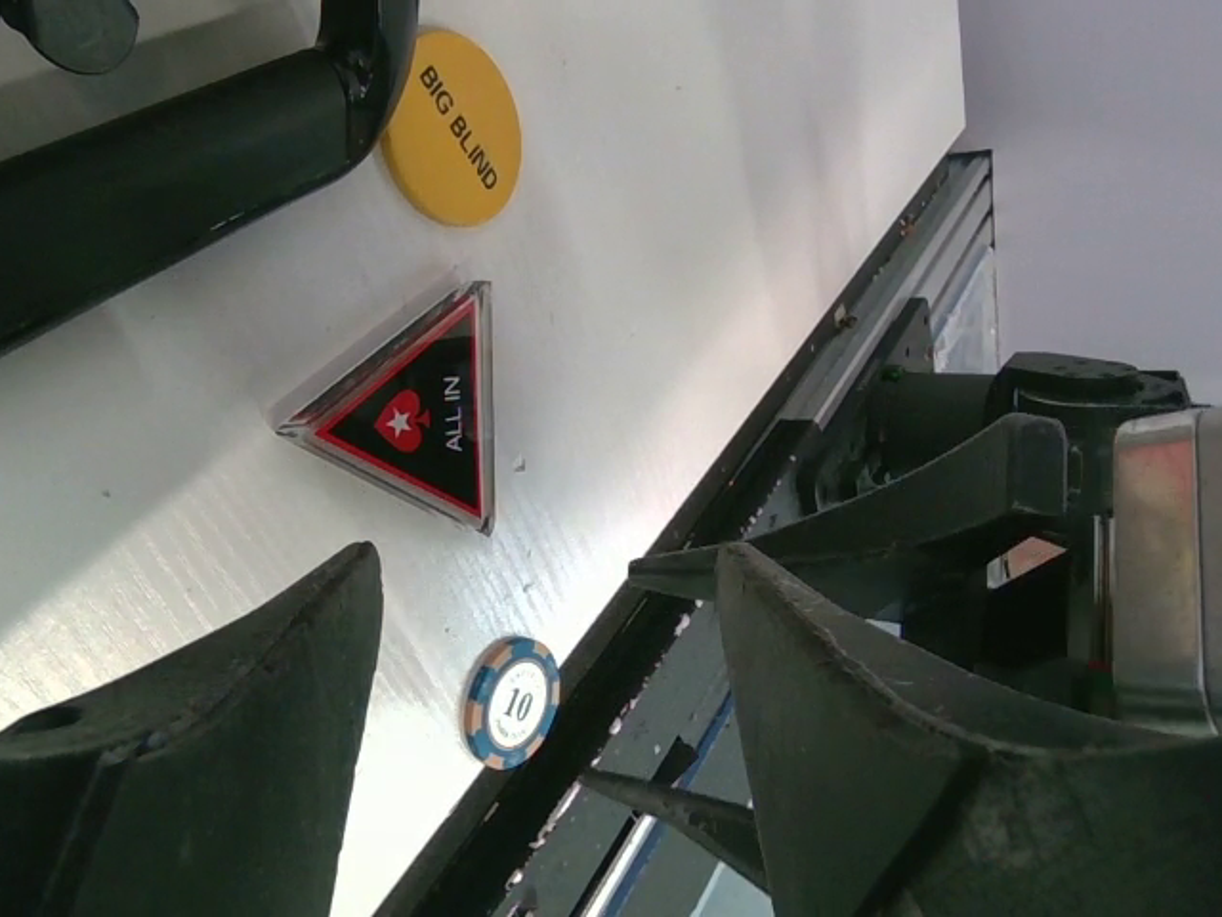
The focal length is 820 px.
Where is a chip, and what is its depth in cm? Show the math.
Location: (512, 702)
Opposite edges: (487, 767), (530, 639)
Size in pixels = sqrt((530 - 487)**2 + (767 - 639)**2) = 135 px
Actual size ~ 4.0 cm
Depth = focal length * actual size / size in pixels = 820 * 4.0 / 135 = 24.3 cm
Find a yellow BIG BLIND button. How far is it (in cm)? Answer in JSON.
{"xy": [451, 125], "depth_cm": 20.9}
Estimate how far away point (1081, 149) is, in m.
0.604
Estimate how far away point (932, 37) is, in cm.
51.8
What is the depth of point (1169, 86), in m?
0.553
